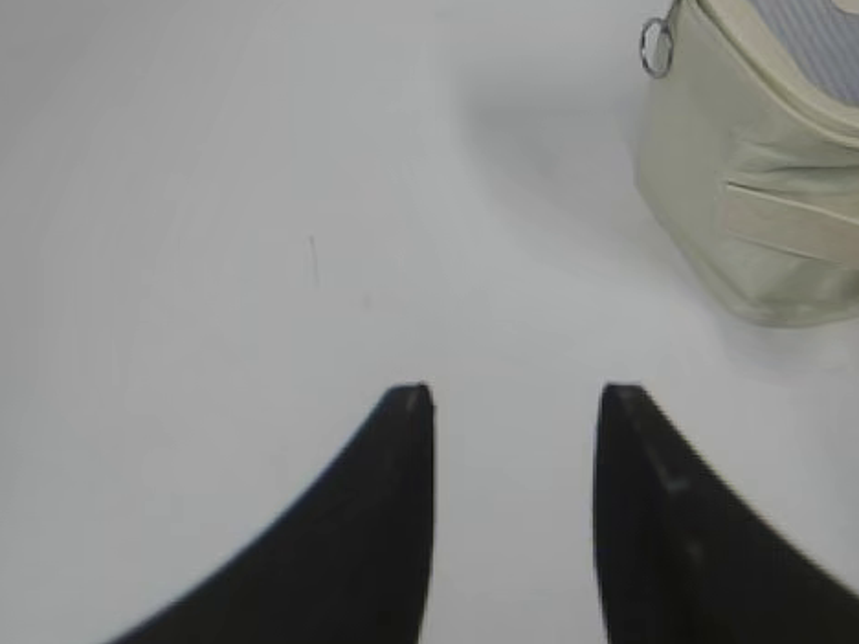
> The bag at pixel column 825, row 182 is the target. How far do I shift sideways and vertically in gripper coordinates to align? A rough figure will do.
13cm to the right, 5cm down
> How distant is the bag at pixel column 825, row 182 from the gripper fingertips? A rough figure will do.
Approximately 29cm
